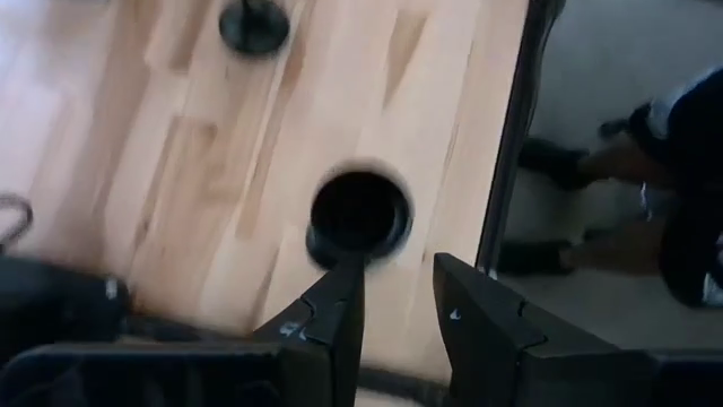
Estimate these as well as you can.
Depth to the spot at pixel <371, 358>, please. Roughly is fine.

0.36m

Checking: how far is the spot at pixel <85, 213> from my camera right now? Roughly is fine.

0.33m

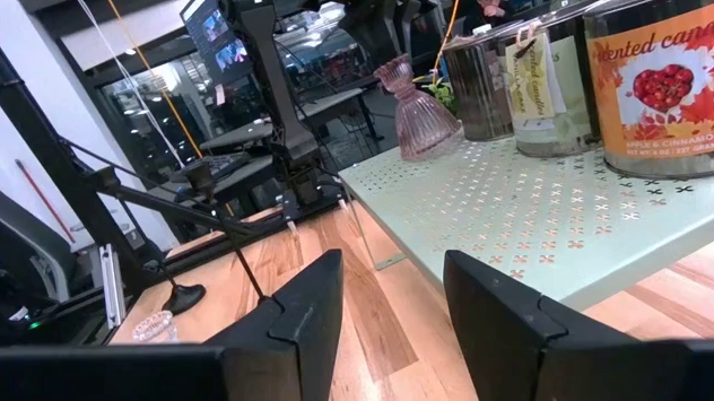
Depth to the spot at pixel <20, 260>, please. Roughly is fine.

1.69m

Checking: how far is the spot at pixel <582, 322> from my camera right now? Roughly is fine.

0.06m

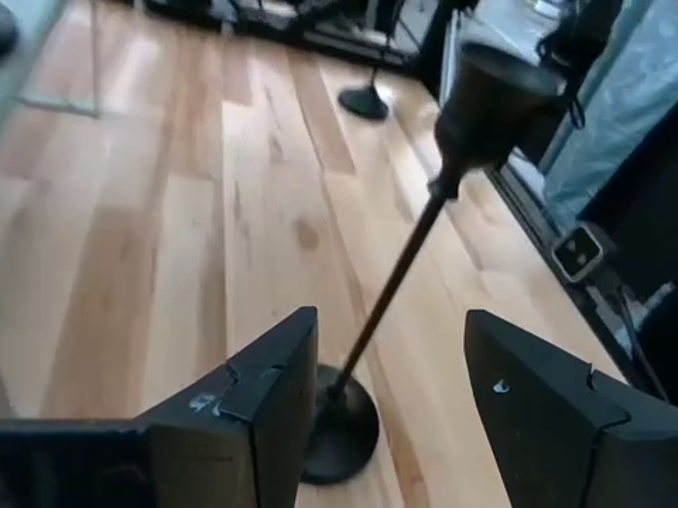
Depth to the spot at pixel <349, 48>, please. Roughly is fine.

0.70m

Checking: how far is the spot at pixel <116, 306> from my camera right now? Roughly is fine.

0.28m

